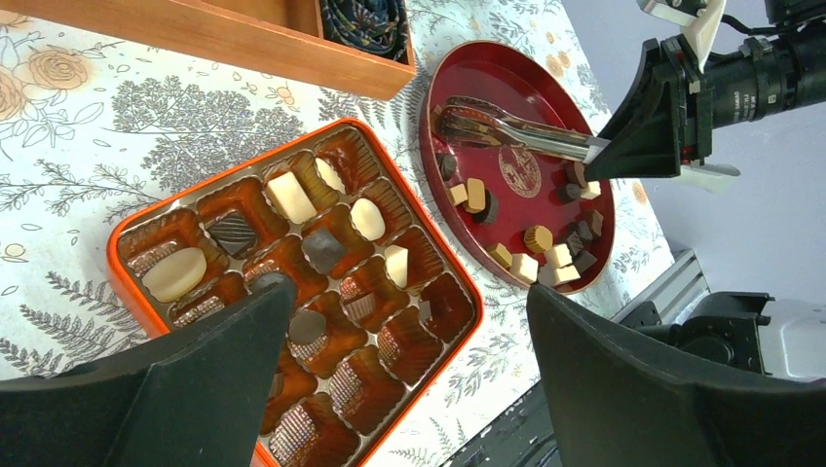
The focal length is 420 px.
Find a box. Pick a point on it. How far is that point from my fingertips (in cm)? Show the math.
Where the fingertips would meet: at (408, 290), depth: about 14.9 cm
Box: at (127, 244), depth: about 21.4 cm
Forward = object depth - fingertip depth = 21.4 - 14.9 = 6.5 cm
Right of the fingertips: about -14.6 cm
Down from the fingertips: about -1.5 cm
Straight-line distance = sqrt(forward^2 + right^2 + down^2) = sqrt(6.5^2 + (-14.6)^2 + (-1.5)^2) = 16.1 cm
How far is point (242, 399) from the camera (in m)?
0.107
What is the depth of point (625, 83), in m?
0.694
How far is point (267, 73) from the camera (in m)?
0.335
